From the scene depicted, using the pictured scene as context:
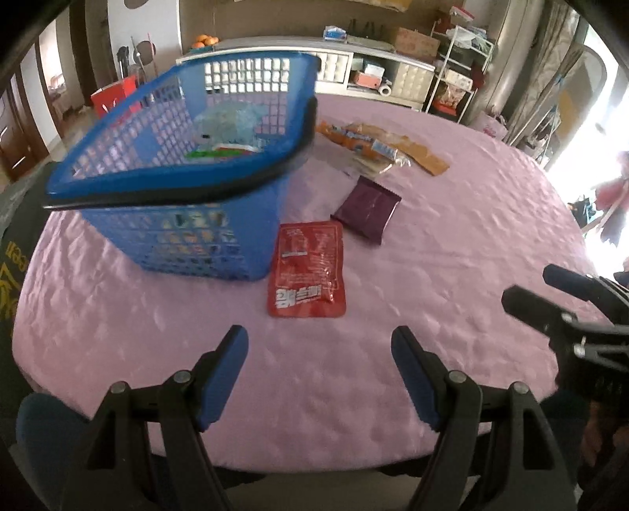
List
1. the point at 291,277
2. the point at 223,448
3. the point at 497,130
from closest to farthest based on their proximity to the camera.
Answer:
the point at 223,448
the point at 291,277
the point at 497,130

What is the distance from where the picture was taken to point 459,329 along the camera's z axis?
0.188m

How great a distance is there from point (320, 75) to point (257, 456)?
1706 mm

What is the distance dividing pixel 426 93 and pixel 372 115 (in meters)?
1.459

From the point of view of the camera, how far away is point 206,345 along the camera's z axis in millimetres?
160

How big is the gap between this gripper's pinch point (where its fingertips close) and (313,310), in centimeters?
5.3

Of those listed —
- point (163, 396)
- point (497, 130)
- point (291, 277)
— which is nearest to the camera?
point (163, 396)

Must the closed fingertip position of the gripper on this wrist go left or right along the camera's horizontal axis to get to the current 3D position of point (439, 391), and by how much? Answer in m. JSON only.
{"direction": "right", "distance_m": 0.039}

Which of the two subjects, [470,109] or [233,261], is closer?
[233,261]

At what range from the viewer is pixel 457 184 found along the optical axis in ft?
0.977

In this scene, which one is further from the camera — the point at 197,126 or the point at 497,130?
the point at 497,130

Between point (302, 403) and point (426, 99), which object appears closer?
point (302, 403)

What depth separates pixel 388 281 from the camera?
20.5cm

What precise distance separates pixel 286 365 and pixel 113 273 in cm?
19.2

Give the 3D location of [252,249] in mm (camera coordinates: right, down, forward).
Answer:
(-42, -9, 148)

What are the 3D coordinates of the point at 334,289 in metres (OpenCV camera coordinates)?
(0.013, 0.021, 0.193)

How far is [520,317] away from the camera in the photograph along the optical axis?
0.096 meters

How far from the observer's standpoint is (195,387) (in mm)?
63

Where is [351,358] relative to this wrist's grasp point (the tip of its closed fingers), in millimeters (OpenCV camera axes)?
(25, 35, 39)

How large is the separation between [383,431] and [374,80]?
1745mm

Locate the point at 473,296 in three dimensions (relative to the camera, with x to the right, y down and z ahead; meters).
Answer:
(0.157, 0.033, 0.206)

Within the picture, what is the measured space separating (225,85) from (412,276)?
316 millimetres

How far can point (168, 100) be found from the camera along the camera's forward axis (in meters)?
0.186

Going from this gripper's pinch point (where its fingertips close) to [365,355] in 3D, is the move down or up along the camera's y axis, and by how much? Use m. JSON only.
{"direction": "down", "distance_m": 0.034}

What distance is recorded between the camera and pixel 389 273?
20.9cm

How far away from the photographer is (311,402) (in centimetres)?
15.0

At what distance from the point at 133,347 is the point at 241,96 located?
1.003ft
